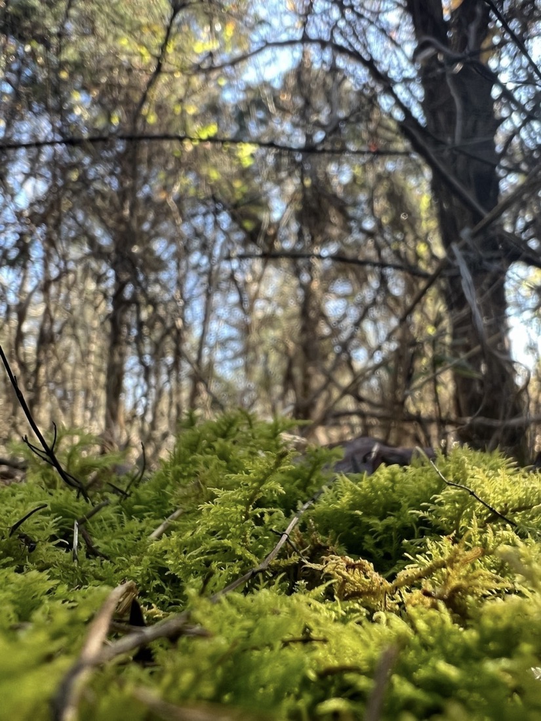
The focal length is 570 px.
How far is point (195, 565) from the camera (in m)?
0.17
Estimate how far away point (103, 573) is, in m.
0.18
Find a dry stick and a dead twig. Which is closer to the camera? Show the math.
Dry stick: at (184, 618), depth ≈ 12.8 cm
Dead twig: at (469, 491), depth ≈ 19.2 cm
Compare the depths: 12.8 < 19.2
Closer: dry stick
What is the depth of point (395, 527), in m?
0.20
